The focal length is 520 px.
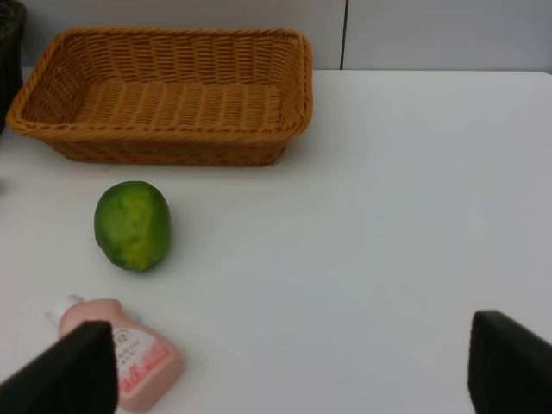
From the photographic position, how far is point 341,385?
1.259 ft

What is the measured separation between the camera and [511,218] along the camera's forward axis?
1.592 feet

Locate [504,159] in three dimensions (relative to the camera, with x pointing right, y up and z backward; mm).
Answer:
(236, 54, -540)

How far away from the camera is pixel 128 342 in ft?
1.153

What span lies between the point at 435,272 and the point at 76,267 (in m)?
0.315

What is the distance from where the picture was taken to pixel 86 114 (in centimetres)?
60.6

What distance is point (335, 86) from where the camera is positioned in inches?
24.99

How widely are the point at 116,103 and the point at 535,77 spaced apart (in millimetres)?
501

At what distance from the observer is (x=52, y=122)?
56.3cm

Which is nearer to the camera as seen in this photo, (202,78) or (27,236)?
(27,236)

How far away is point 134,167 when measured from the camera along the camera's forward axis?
21.62 inches

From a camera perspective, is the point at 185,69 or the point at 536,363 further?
the point at 185,69

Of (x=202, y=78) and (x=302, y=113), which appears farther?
(x=202, y=78)

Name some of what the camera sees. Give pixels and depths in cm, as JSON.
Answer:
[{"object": "pink bottle", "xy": [130, 354], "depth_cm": 34.4}]

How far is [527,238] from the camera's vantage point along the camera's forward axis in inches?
18.46

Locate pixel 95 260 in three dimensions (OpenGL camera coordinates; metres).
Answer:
(-0.163, -0.044, -0.471)

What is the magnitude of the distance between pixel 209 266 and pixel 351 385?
0.523 ft

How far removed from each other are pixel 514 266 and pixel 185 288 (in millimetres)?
283
